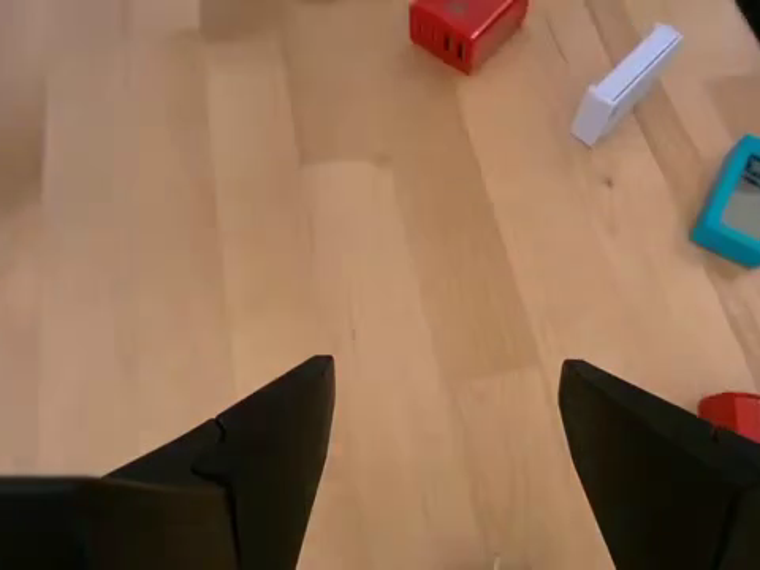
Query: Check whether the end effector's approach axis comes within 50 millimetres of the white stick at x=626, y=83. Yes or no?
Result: No.
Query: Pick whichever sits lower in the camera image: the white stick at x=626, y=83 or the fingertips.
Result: The fingertips.
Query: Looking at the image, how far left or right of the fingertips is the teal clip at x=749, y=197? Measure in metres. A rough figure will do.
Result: Right 0.17 metres.
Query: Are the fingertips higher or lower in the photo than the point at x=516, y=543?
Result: Higher.
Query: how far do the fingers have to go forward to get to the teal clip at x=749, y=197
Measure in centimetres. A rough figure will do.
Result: 16 centimetres.
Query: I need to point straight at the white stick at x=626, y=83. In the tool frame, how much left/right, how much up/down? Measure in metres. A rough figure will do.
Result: Right 0.10 metres and up 0.07 metres.
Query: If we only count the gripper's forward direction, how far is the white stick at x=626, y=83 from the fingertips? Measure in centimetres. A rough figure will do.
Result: 18 centimetres.
